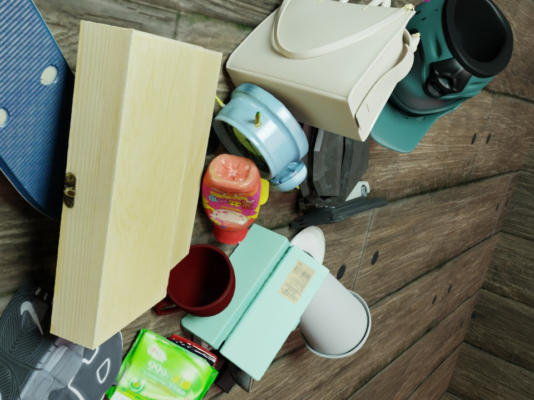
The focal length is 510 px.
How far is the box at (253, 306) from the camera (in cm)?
71.2
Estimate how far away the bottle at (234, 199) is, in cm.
64.2
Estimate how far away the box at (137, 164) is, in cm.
49.2
